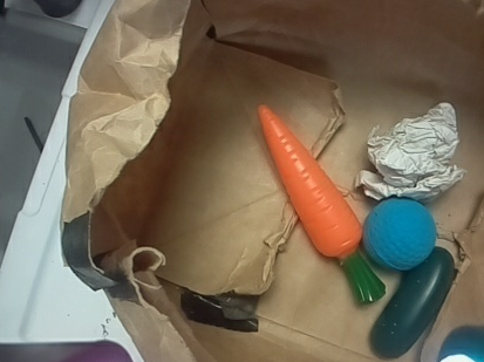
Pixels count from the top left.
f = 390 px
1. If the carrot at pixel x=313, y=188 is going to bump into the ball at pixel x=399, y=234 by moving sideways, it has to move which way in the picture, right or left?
right
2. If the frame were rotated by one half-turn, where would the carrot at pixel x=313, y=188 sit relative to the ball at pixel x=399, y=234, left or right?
right
